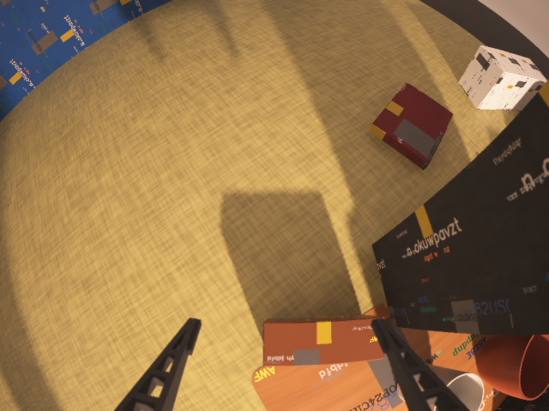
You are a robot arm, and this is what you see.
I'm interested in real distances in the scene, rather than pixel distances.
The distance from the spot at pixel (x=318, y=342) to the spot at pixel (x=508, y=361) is 8.1 inches.
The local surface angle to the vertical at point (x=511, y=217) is 0°.
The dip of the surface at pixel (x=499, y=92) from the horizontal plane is 90°.
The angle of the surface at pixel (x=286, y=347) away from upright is 90°.
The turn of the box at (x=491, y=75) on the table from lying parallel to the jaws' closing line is 11°.
